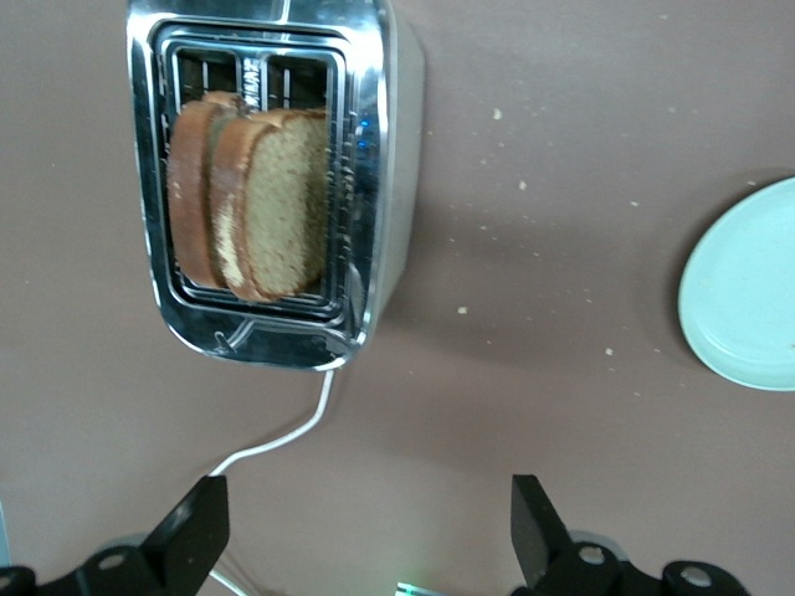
Q1. Distance of the blue plate near column 738, row 279 from the gripper fingertips (cm)?
A1. From the end effector fingertips to the blue plate near column 738, row 279 it is 42.1 centimeters.

Q2. Determine if the toaster is positioned left of the end effector.
A2. yes

Q3. vertical offset of the toaster from the tool axis in the end effector's frame (cm)?
A3. The gripper's vertical error to the toaster, expressed in its own frame, is 18.4 centimeters up.

Q4. How far must the jaws travel forward to reach the level of the toaster (cm)?
A4. Measured along the approach axis, the fingertips are short of the toaster by 10.3 centimeters.

